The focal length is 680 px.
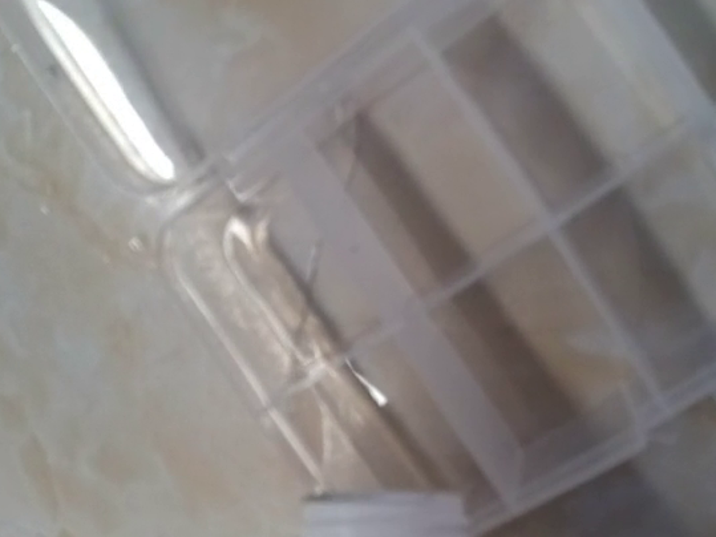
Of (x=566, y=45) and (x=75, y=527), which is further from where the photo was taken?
(x=75, y=527)

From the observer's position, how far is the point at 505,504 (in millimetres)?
112

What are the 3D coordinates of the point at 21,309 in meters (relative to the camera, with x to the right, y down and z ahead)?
(-0.070, 0.008, 0.133)

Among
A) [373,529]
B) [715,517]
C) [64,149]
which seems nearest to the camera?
[373,529]

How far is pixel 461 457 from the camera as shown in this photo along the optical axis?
0.369ft

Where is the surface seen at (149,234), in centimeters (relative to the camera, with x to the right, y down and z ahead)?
(-3.8, -0.6, 12.2)

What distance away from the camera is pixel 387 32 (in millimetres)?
105

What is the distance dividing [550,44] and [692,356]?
5.4 centimetres

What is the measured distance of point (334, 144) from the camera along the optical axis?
110mm

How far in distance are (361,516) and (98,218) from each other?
77mm

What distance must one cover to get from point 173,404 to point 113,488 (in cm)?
2.7

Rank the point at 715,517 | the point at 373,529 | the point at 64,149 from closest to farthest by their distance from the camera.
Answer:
1. the point at 373,529
2. the point at 715,517
3. the point at 64,149

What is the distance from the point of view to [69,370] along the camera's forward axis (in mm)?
132

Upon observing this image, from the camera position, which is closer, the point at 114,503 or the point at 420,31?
the point at 420,31

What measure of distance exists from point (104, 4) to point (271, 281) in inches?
2.40

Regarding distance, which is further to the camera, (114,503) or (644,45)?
(114,503)

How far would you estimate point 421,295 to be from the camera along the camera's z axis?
11.0cm

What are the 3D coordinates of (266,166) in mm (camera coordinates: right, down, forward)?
(-16, -17, 114)

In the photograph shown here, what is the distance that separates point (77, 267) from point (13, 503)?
62 mm

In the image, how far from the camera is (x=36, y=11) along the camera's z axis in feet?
0.400

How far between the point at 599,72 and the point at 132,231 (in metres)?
0.086

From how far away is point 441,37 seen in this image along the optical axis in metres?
0.103

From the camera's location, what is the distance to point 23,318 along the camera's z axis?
0.437 feet
